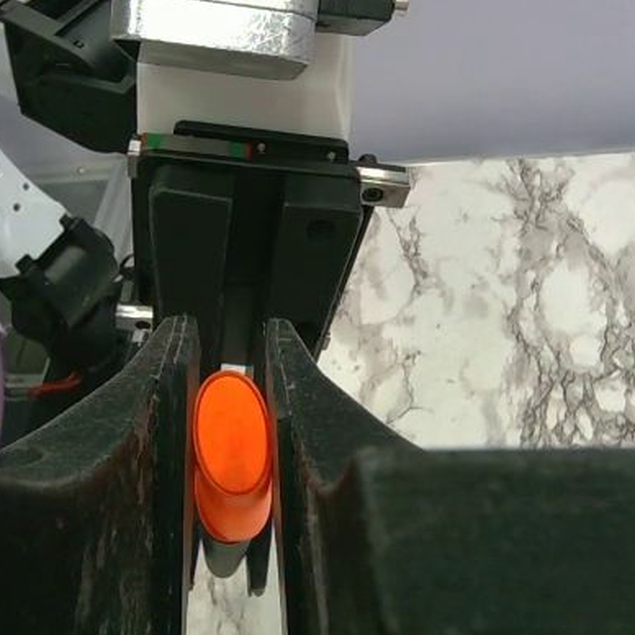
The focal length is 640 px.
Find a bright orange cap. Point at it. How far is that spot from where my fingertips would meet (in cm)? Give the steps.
Where the fingertips would meet: pixel (231, 334), depth ≈ 14.9 cm
Bright orange cap: pixel (231, 442), depth ≈ 12.1 cm
Forward = object depth - fingertip depth = 12.1 - 14.9 = -2.8 cm
Right of the fingertips ≈ 0.1 cm
Down from the fingertips ≈ 1.7 cm
Total distance = √(forward² + right² + down²) = √((-2.8)² + 0.1² + 1.7²) = 3.3 cm
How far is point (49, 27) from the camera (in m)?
0.264
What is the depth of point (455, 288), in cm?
57.9
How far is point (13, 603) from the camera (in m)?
0.050
